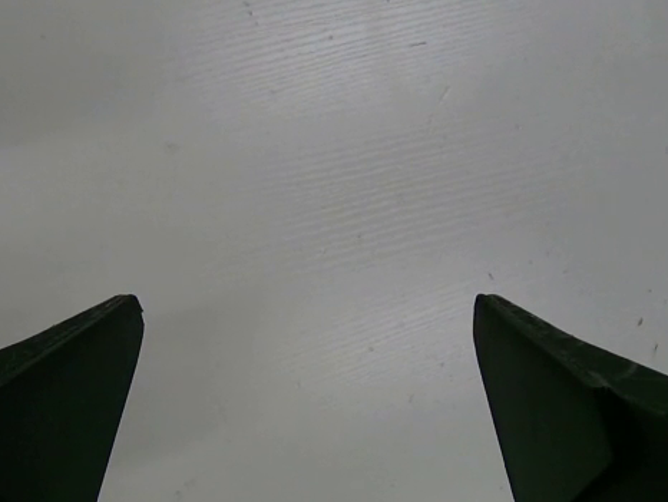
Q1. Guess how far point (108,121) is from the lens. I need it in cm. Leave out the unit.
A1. 27.3

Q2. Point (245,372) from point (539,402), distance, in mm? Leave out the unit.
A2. 232

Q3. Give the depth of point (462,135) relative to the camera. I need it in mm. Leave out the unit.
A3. 333

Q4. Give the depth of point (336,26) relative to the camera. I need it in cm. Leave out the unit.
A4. 29.9

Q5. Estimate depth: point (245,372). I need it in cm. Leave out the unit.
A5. 31.6

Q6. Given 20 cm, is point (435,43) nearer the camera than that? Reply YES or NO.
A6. NO

